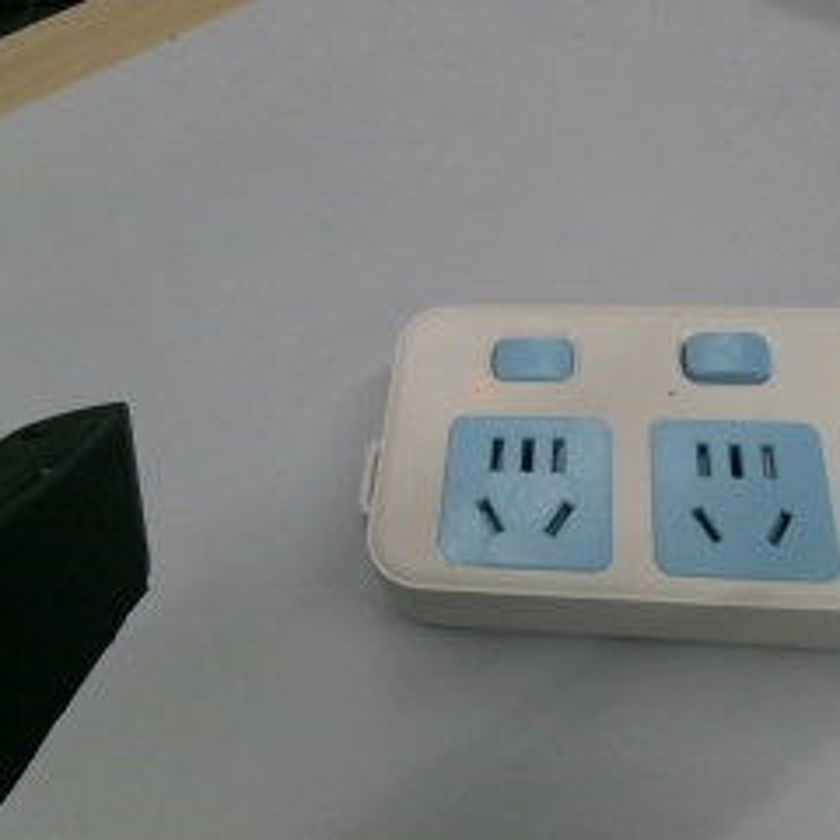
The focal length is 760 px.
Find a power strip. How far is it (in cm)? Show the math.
Location: (631, 463)
Opposite edges: (779, 641), (782, 312)
Apparent size = sqrt((782 - 779)^2 + (641 - 312)^2) = 329 px
Real size: about 7.1 cm
Depth = focal length * real size / apparent size = 760 * 7.1 / 329 = 16.4 cm
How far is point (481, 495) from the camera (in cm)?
15.6
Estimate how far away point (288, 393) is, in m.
0.210
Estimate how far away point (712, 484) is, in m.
0.151
